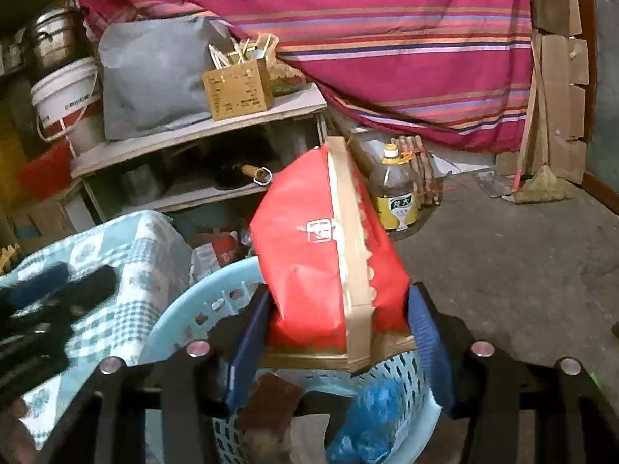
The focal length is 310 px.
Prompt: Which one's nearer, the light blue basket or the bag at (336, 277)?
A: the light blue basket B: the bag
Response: B: the bag

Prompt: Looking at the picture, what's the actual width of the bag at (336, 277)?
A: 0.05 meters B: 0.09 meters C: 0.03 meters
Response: A: 0.05 meters

